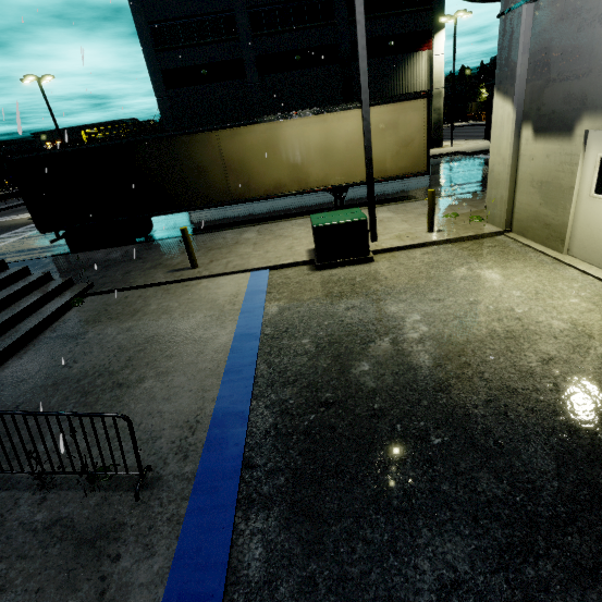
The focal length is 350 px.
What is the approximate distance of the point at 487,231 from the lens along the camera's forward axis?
926 cm

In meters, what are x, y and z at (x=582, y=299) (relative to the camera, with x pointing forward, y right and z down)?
(5.85, 4.85, -0.03)

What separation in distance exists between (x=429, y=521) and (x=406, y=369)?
2.14 metres

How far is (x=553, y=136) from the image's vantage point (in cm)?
715

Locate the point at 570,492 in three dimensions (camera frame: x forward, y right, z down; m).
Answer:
(3.11, 2.44, 1.73)

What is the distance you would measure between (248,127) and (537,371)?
11.7m

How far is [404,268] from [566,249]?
343cm

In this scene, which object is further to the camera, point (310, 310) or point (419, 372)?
point (310, 310)

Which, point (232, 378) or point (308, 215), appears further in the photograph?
point (308, 215)

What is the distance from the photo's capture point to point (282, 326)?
6.63 meters

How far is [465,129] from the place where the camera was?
58.3 meters

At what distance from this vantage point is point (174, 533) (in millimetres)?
3341

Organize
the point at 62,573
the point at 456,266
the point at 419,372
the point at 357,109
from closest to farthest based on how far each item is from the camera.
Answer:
the point at 62,573, the point at 419,372, the point at 456,266, the point at 357,109

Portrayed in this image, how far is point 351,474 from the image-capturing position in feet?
11.9

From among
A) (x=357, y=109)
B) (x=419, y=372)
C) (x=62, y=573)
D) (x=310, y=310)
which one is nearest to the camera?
(x=62, y=573)

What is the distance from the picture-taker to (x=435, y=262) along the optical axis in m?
8.23

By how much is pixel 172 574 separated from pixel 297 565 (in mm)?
1065

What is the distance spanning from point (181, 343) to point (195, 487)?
3.22 meters

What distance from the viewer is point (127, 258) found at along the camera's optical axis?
482 inches

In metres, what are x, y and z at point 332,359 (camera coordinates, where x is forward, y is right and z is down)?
(5.44, 0.50, 0.91)

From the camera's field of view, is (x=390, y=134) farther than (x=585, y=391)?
Yes

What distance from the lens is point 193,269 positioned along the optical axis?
33.0 feet

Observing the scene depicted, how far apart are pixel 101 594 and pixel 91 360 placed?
4317 mm
